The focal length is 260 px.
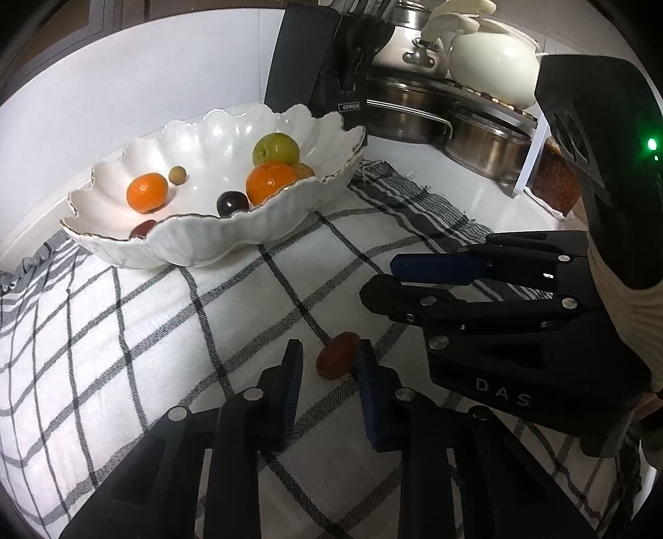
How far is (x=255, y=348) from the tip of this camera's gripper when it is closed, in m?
0.041

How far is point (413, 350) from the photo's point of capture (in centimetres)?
13.9

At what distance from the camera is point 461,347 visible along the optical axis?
75 millimetres

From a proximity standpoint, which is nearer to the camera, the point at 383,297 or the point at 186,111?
the point at 383,297

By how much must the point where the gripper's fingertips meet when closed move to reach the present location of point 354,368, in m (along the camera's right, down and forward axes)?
(0.014, 0.011, 0.001)

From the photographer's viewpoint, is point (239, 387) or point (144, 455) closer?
point (144, 455)

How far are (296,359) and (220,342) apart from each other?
0.060 metres

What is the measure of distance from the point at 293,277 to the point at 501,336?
0.434 ft

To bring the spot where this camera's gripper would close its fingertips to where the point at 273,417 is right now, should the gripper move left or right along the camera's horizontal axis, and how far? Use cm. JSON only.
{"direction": "left", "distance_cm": 1.7}

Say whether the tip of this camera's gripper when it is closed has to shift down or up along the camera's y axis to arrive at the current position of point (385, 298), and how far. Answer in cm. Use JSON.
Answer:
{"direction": "up", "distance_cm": 2.6}

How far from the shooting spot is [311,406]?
11.7 centimetres

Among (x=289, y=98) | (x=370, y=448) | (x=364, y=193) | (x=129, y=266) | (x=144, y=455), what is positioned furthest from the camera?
(x=289, y=98)

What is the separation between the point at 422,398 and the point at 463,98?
0.422 meters

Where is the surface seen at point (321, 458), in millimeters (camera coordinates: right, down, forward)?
(-3, 83, 99)

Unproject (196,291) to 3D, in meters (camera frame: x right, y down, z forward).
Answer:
(-0.091, 0.006, 0.159)

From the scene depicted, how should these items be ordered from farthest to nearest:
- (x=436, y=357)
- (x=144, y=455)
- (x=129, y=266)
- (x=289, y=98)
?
1. (x=289, y=98)
2. (x=129, y=266)
3. (x=436, y=357)
4. (x=144, y=455)

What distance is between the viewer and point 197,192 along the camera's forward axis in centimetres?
23.3

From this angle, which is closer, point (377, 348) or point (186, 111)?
point (377, 348)

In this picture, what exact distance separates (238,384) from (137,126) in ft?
1.235

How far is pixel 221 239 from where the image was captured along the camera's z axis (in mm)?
128

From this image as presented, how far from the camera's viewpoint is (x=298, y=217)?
0.155 metres

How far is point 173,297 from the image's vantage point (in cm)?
15.4

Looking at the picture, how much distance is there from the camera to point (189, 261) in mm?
141

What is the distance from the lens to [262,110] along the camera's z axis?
27.3 centimetres

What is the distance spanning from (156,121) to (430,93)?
1.411ft

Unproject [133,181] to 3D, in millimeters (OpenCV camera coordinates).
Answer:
(-191, -98, 181)

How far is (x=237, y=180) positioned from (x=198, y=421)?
245 millimetres
